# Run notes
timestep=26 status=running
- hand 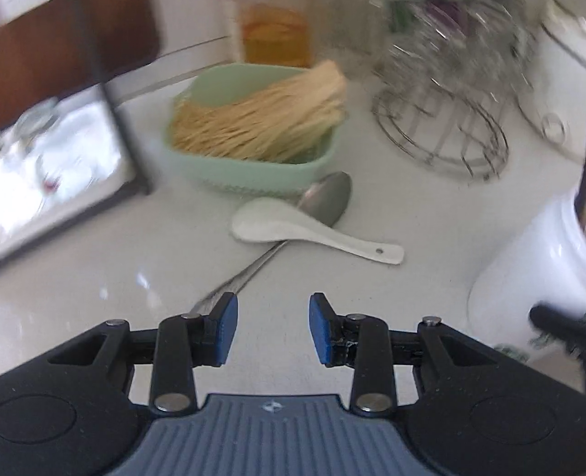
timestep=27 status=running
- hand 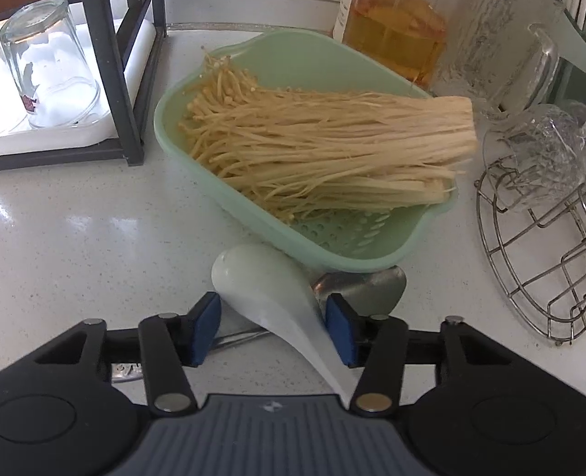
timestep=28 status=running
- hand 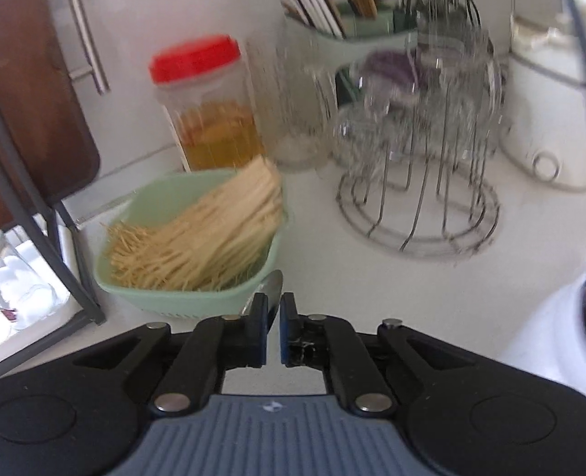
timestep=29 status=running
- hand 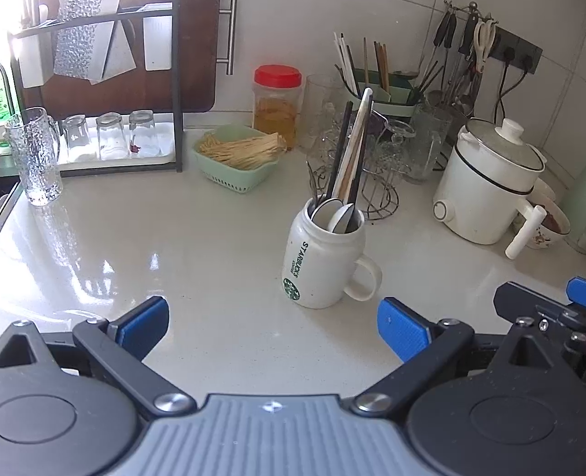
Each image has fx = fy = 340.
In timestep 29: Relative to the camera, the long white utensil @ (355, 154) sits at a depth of 14.9 in.
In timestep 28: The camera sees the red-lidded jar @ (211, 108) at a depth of 11.5 in.
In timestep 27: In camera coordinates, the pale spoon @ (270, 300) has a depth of 6.3 in.
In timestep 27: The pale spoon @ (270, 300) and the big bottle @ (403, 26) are 8.0 in apart.
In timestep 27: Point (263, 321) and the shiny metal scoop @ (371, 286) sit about 2.2 in from each other.
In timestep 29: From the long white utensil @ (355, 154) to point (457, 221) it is 12.0 in.
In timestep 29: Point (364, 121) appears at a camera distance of 14.3 in.
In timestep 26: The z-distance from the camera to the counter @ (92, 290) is 9.4 in.
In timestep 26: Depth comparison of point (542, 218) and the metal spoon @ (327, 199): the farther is the metal spoon @ (327, 199).
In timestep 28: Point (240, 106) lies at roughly 12.2 in from the camera.
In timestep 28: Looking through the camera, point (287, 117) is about 14.1 in away.
